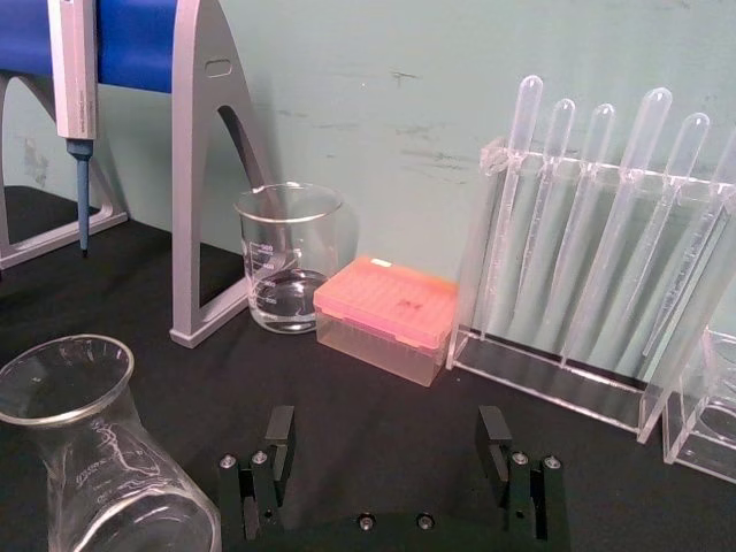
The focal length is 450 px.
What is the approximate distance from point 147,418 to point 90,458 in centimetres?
18.4

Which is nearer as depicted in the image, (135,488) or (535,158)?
(135,488)

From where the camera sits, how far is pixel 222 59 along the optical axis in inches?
13.61

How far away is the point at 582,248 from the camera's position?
1.164ft

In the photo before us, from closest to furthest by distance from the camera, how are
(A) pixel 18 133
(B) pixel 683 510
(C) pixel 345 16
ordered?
(B) pixel 683 510
(C) pixel 345 16
(A) pixel 18 133

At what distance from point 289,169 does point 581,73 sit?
0.900ft

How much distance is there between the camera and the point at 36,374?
16.7 cm

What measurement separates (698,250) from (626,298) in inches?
2.41

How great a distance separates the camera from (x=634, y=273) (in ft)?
1.122

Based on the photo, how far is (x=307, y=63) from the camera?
1.311ft

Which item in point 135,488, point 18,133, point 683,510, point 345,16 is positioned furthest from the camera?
point 18,133

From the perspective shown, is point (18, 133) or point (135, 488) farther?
point (18, 133)

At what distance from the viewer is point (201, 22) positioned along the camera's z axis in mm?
320

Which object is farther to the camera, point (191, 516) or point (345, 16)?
point (345, 16)

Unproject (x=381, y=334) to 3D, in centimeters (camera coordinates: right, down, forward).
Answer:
(1.3, 4.7, 36.5)

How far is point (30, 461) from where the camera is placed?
0.294 meters

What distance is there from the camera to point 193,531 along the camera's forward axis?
0.205 m

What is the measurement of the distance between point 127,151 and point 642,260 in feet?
1.903

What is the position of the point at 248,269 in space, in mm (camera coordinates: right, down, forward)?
(-103, -6, 404)

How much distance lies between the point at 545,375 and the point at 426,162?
207 mm

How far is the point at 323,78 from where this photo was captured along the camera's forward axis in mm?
399

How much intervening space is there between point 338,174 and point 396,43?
12.7 cm

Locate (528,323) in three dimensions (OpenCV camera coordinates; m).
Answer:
(0.147, 0.043, 0.406)
